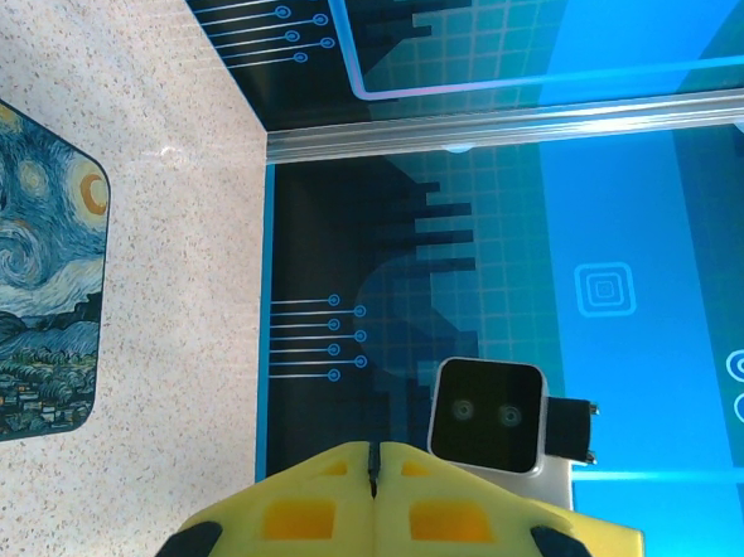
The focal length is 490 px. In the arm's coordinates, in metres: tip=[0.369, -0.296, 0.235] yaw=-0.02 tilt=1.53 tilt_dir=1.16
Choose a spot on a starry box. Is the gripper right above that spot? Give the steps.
Starry box: at (28, 267)
Spot straight below the gripper: left of the image
Offset right in the image ≈ 0.033 m
Offset up in the image ≈ 0.098 m
Image right, in the arm's axes = (cos(yaw), sin(yaw)) = (cos(-0.02), sin(-0.02)) = (1.000, -0.020)
Image up, in the arm's axes = (-sin(yaw), cos(yaw)) = (0.020, 1.000)
Move = offset right × image right + offset up × image up = 0.033 × (1.000, -0.020) + 0.098 × (0.020, 1.000) = (0.035, 0.097) m
New position = tip + move = (0.369, -0.296) + (0.035, 0.097) = (0.404, -0.199) m
Length of the move = √(0.035² + 0.097²) = 0.103 m
Lined up (within 0.02 m)? 0.103 ≥ 0.02, so no
